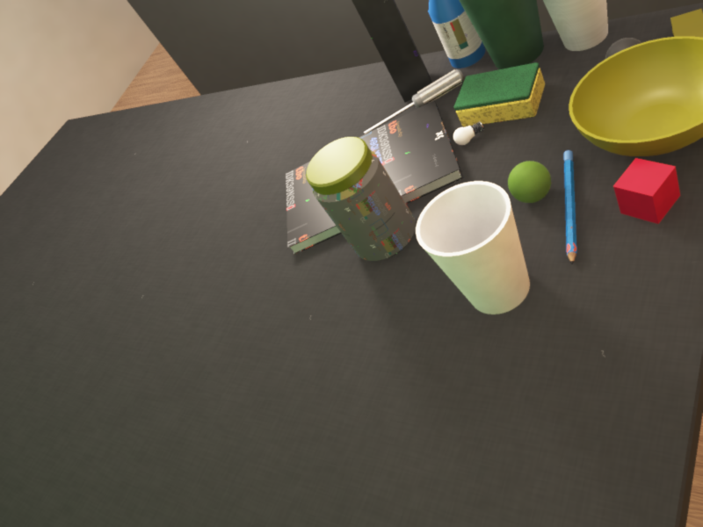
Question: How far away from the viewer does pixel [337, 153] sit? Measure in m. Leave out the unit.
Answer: 0.607

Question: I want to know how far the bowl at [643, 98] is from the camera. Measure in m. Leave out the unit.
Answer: 0.618

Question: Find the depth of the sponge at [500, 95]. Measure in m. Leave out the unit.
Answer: 0.688

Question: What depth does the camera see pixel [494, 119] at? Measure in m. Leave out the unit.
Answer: 0.707

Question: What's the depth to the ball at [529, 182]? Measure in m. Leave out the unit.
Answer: 0.581

